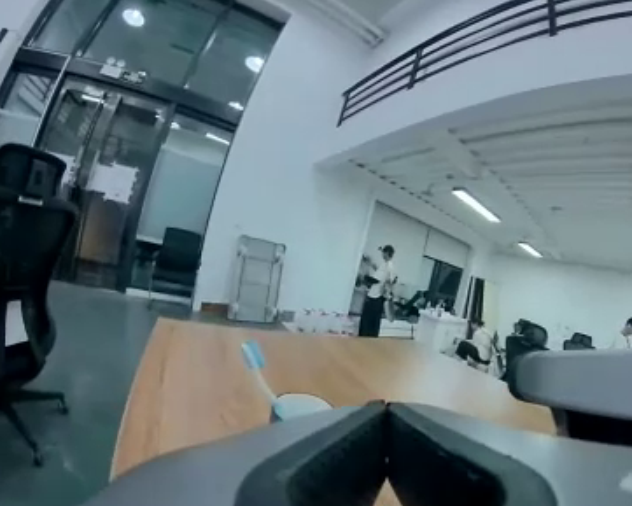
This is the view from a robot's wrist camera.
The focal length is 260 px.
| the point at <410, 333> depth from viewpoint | 5.21 metres. |
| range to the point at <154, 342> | 0.56 metres. |
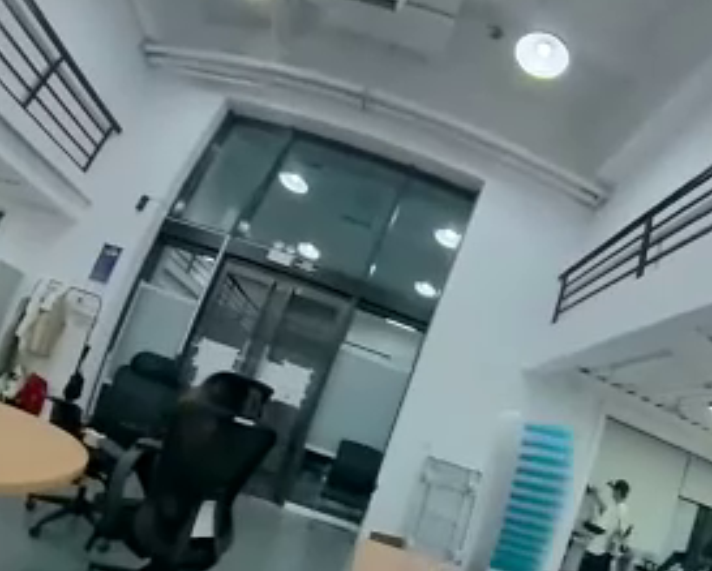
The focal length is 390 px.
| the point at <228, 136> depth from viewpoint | 5.81 metres. |
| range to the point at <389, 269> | 5.00 metres. |
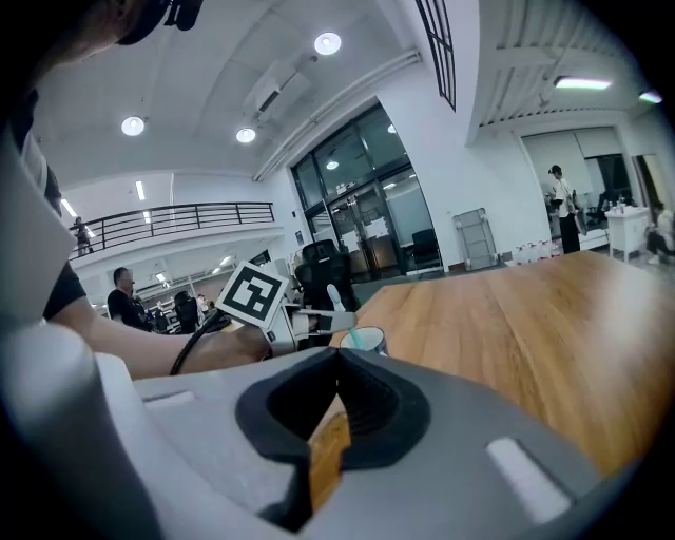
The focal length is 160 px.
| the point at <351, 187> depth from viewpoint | 4.04 metres. |
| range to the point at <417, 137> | 2.66 metres. |
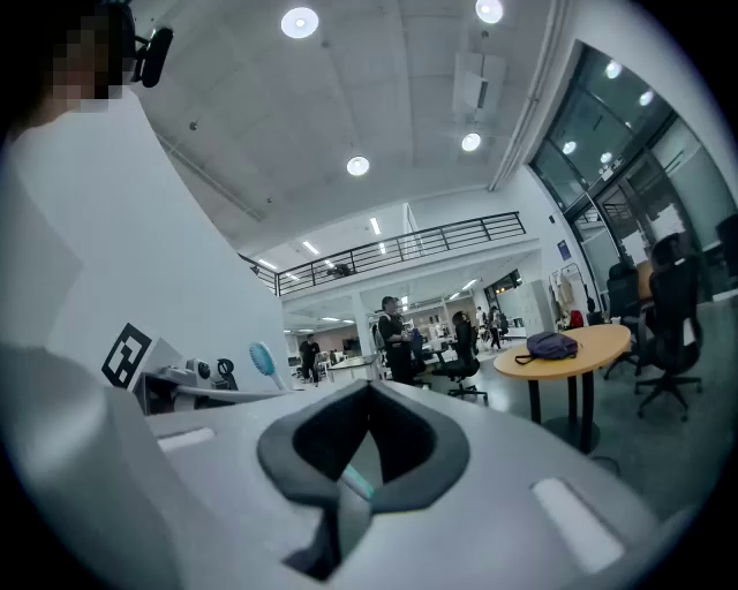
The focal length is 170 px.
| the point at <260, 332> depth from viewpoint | 1.94 metres. |
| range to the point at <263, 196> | 4.68 metres. |
